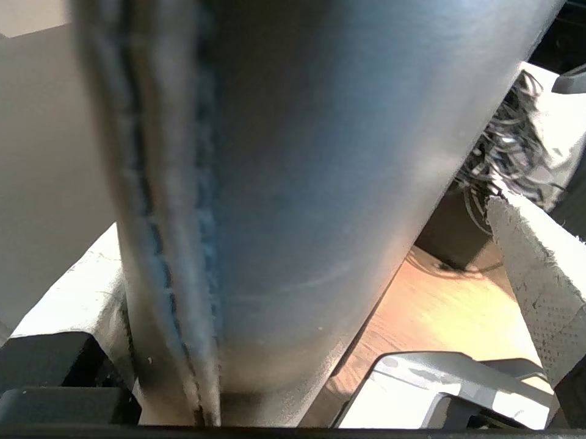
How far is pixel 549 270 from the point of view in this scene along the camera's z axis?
0.306ft

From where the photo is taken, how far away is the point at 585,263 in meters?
0.090

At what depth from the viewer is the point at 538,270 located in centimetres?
9.8

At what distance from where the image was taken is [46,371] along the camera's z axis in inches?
2.69

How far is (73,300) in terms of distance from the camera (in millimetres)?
82

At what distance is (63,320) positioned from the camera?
7.8 centimetres

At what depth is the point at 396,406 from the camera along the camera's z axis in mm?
531

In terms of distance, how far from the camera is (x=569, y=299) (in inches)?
3.35

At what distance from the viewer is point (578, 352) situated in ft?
0.267
